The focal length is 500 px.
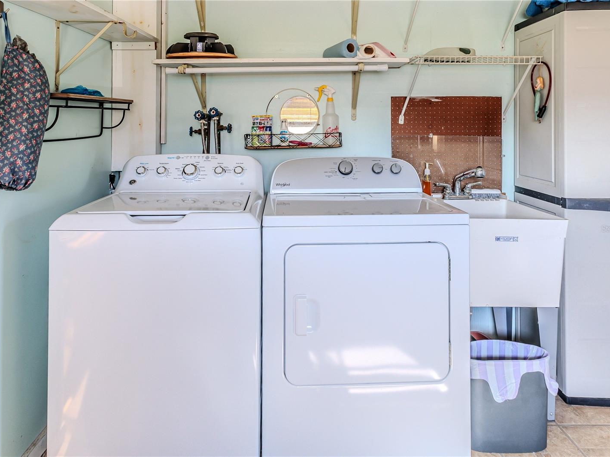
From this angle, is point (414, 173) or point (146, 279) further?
point (414, 173)

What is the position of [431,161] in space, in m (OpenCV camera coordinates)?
(0.69, -0.36, 2.75)

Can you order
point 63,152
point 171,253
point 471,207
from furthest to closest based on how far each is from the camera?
point 471,207 > point 63,152 > point 171,253

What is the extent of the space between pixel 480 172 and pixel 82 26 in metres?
2.04

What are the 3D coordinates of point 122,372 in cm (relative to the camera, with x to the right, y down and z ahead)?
(-62, 49, 171)

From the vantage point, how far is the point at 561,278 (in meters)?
2.24

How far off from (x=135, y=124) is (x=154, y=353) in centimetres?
138

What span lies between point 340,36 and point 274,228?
1.45 m

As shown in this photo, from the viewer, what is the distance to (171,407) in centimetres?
172

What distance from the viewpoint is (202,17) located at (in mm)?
2636

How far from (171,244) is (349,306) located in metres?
0.64

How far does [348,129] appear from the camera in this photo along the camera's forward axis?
2.74 meters

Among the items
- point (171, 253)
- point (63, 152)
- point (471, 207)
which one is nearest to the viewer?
point (171, 253)

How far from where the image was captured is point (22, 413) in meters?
1.87

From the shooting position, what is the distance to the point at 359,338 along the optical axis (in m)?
1.76

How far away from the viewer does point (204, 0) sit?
8.76 ft

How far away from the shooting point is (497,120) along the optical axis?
9.06ft

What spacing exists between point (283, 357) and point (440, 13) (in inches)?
79.8

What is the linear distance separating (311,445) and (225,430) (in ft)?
1.00

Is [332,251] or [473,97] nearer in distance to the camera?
[332,251]

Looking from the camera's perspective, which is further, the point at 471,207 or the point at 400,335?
the point at 471,207

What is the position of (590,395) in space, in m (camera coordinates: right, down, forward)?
(1.33, 0.78, 2.38)

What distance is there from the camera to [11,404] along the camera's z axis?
5.90ft
